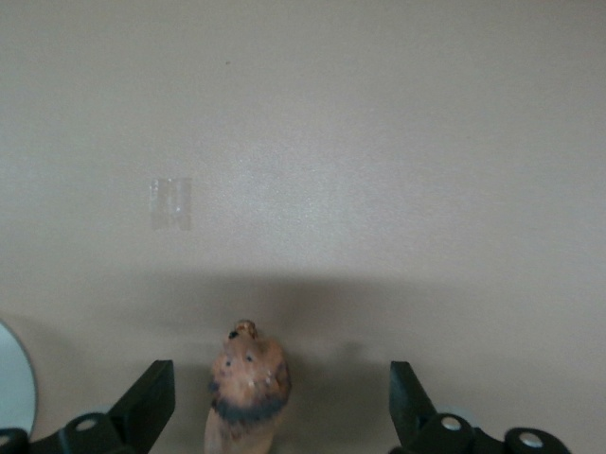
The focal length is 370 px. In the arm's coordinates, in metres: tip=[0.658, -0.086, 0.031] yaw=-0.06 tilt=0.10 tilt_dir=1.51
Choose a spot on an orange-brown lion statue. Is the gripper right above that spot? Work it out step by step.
Orange-brown lion statue: at (247, 387)
Going straight down, the gripper lands at: (282, 369)
Error right in the image ≈ -0.010 m
Error up in the image ≈ 0.005 m, ignoring height (the point only appears below the landing spot because of the viewpoint)
Image right, in the arm's axes = (cos(yaw), sin(yaw)) = (cos(-0.06), sin(-0.06)) = (0.998, -0.060)
Image up, in the arm's axes = (-sin(yaw), cos(yaw)) = (0.060, 0.998)
Move = error right × image right + error up × image up = -0.010 × (0.998, -0.060) + 0.005 × (0.060, 0.998) = (-0.010, 0.006) m
Target = tip + move = (0.658, -0.086) + (-0.010, 0.006) = (0.648, -0.080) m
Length of the move = √((-0.010)² + 0.006²) = 0.012 m
Lined up (within 0.02 m)? 0.012 < 0.02, so yes
